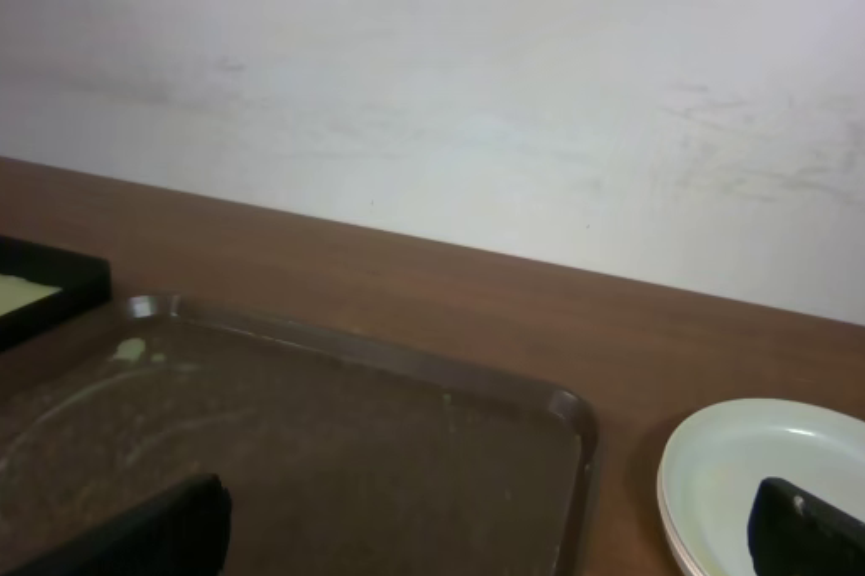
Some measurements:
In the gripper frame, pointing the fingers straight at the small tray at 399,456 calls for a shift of 5.6 centimetres to the left and 16.1 centimetres down.
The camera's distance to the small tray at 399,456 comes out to 34.4 centimetres.
